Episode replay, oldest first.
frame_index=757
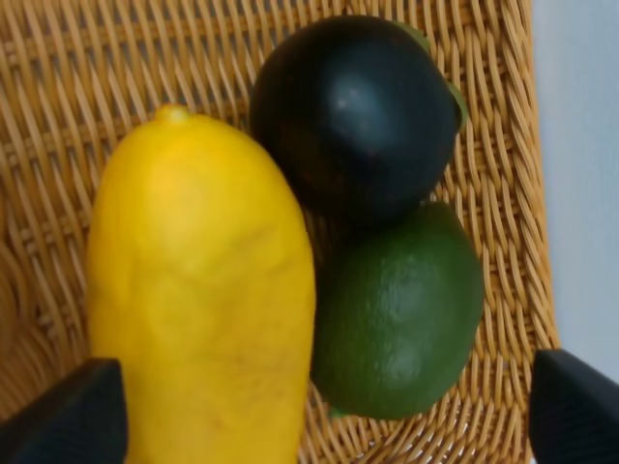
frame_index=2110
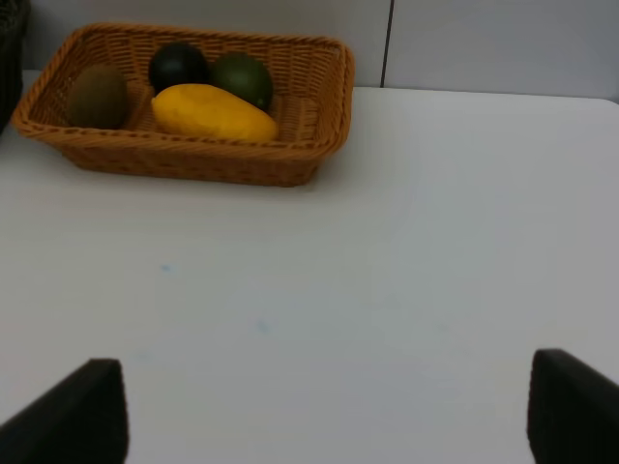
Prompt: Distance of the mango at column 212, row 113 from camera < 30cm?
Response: No

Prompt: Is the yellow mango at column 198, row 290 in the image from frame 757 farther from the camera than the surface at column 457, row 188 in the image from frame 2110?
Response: No

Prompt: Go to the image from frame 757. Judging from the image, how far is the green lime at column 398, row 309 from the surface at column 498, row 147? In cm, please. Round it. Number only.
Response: 7

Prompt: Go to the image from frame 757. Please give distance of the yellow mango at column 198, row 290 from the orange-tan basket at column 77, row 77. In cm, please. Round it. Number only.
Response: 8

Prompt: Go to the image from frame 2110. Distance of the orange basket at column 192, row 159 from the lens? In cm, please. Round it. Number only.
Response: 53

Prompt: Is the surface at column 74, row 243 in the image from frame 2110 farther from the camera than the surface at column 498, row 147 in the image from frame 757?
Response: Yes

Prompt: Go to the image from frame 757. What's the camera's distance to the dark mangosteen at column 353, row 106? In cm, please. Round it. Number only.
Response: 15

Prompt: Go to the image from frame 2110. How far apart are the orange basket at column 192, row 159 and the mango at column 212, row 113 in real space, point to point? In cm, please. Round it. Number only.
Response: 5

